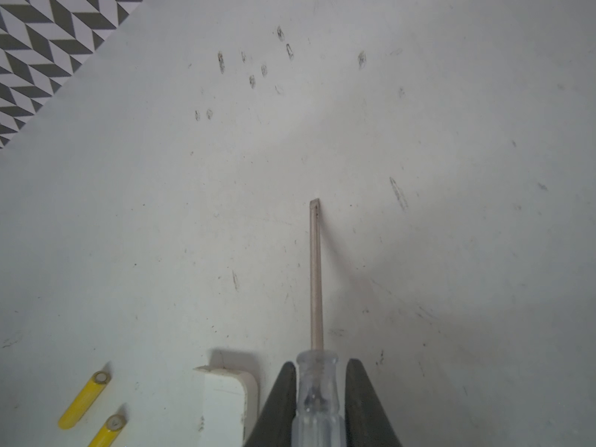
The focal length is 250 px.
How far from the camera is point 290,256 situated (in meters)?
0.129

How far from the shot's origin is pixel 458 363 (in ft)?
0.275

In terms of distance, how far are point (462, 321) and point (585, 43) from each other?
0.110 metres

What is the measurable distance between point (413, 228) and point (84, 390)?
23.1 centimetres

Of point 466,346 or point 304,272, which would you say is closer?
point 466,346

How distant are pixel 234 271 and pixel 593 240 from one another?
0.152 metres

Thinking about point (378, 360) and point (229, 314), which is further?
point (229, 314)

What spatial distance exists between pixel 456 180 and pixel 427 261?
0.111 feet

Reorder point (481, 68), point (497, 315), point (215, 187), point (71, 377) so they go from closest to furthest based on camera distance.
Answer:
point (497, 315)
point (481, 68)
point (215, 187)
point (71, 377)

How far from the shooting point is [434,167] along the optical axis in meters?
0.105

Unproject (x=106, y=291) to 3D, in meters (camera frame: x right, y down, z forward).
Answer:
(-0.150, 0.052, 0.205)

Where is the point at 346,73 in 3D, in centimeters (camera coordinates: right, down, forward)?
(2.9, -7.8, 14.2)

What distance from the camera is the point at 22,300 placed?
275 mm

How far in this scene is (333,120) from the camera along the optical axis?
13.8 cm

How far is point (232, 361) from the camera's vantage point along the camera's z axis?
0.131 metres

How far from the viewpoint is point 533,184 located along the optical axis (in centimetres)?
8.7

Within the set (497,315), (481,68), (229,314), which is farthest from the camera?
(229,314)

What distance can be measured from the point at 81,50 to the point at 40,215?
20.3cm

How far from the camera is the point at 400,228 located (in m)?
0.106

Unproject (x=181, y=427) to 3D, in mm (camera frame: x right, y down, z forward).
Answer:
(-64, 106, 137)

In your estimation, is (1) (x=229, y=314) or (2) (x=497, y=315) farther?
(1) (x=229, y=314)

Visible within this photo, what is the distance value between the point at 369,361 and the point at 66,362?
0.809 ft

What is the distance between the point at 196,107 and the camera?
207 mm
